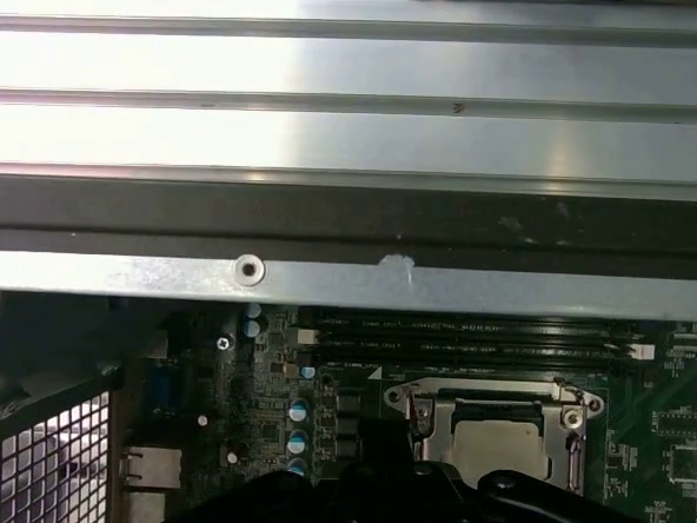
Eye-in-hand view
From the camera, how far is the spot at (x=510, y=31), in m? Approximately 0.244m.
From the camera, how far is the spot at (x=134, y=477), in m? Approximately 0.195m.
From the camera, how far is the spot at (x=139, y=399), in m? Approximately 0.208m.
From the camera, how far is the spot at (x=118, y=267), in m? Approximately 0.074m.
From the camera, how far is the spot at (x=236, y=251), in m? Approximately 0.073m.
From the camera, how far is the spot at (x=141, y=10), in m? Approximately 0.251m.
